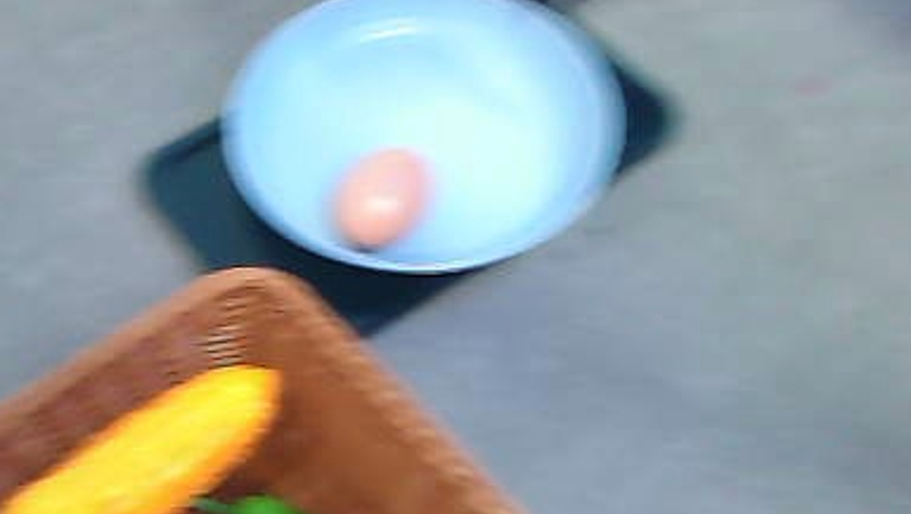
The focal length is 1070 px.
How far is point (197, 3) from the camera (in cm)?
68.6
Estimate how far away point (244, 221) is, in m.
0.588
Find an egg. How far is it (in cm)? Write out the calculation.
Pixel: (386, 190)
Endpoints: (336, 219), (429, 173)
Apparent size = √((429 - 336)² + (219 - 173)²) = 104 px
Actual size ≈ 5.7 cm
Distance from the camera = focal length × actual size / apparent size = 1070 × 5.7 / 104 = 58.6 cm
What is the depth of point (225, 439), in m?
0.467
